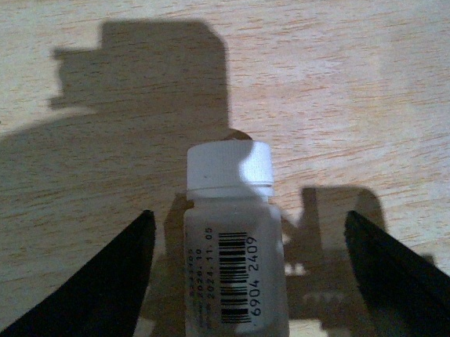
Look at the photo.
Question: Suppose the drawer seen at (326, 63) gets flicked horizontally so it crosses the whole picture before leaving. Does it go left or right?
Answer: Left

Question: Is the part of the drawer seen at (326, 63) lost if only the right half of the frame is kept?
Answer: No

